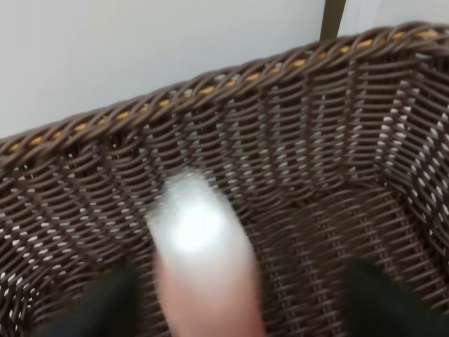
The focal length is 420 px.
Q1. Estimate the camera's range to the dark basket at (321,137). Report lengths in m. Answer in a sentence.
A1. The camera's distance to the dark basket comes out to 0.239 metres.

Q2. Is the dark basket located at the right of the gripper, in this picture? Yes or no?
A2. yes

Q3. What's the left-right separation from the fingertips to the pink white-capped bottle? Report lengths in m. Answer in a sentence.
A3. The side-to-side move that centers the gripper on the pink white-capped bottle is 0.013 metres to the left.

Q4. Estimate depth: the pink white-capped bottle. Report lengths in m. Answer in a sentence.
A4. The pink white-capped bottle sits 0.188 metres from the camera.

